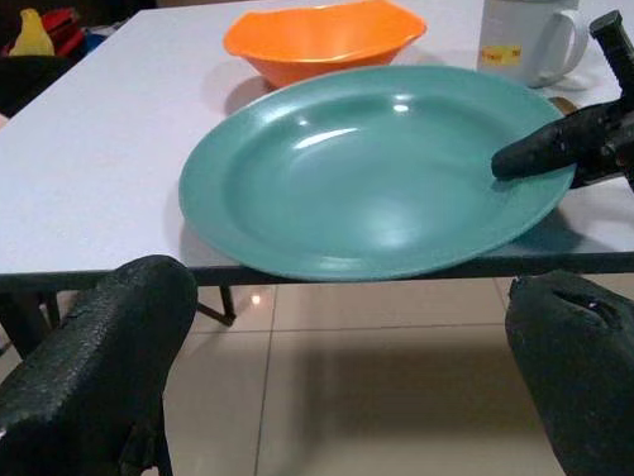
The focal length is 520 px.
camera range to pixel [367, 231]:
29.5 centimeters
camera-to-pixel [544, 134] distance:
27.1 centimeters
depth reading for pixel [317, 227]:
30.4 centimeters
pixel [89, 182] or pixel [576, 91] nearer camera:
Pixel [89, 182]
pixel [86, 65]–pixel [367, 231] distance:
49.7 centimeters
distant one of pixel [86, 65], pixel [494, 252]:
Pixel [86, 65]
